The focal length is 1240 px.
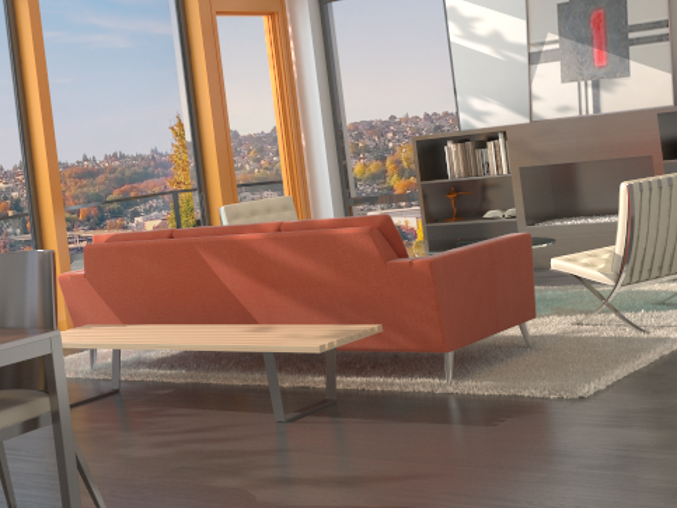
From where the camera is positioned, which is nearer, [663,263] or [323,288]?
[323,288]

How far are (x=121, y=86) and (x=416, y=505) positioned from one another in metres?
6.74

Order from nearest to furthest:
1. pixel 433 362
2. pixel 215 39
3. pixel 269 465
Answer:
pixel 269 465 < pixel 433 362 < pixel 215 39

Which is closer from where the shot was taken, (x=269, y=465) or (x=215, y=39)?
(x=269, y=465)

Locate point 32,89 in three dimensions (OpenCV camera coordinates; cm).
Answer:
(-234, -126, 932)

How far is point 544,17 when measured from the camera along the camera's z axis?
10.2m

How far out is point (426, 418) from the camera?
5.46m

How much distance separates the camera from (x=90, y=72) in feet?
32.8

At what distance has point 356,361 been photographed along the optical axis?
22.1ft

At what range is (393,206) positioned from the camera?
1174cm

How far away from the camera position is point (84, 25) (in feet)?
32.6

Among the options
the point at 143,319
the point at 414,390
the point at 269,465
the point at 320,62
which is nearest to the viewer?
the point at 269,465

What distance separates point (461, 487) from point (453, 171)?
6.29 meters

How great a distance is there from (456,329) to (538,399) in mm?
560

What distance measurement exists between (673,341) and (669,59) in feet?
12.5

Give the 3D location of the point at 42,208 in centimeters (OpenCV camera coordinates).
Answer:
(-228, -35, 944)

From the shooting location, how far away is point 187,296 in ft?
22.1

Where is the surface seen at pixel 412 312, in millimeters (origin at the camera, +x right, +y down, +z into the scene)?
(345, 269, 5933)

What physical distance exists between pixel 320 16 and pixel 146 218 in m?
2.83

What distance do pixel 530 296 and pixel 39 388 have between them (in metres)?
2.96

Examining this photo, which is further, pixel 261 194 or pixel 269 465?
pixel 261 194

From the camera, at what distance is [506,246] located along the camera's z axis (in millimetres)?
6358

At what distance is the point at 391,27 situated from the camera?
11.4 metres
